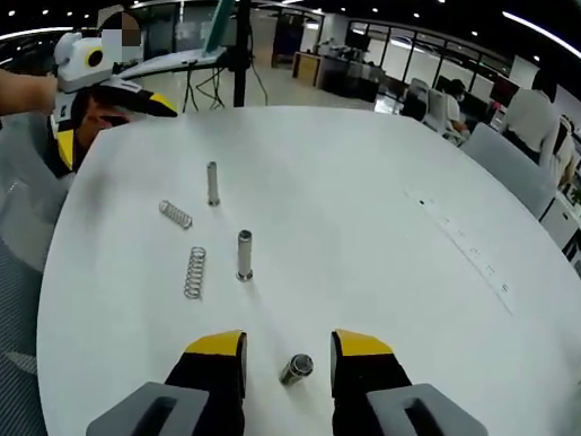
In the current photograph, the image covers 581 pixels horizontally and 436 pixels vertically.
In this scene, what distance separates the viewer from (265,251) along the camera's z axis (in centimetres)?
25.5

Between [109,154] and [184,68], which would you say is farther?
[184,68]

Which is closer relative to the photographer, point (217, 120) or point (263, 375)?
point (263, 375)

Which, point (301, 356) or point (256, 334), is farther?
point (256, 334)

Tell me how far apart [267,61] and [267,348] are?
6.06 meters

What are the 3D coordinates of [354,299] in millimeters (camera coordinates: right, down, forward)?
(65, 81, 225)

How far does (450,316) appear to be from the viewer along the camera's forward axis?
8.63 inches

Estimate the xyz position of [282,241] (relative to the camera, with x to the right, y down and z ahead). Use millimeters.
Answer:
(-9, 26, 270)

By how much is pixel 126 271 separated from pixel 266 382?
175 mm

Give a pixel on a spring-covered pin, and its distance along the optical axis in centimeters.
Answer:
(298,369), 12.0 centimeters

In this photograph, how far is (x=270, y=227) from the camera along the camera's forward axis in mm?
284

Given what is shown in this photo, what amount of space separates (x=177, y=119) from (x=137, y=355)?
551mm

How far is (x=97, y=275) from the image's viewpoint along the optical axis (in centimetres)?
18.9

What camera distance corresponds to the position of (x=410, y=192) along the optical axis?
0.41 meters

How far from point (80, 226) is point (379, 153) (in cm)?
59.5

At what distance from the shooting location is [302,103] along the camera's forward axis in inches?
140.32

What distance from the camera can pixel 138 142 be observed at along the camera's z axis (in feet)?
1.35

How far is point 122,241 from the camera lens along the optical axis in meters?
0.23
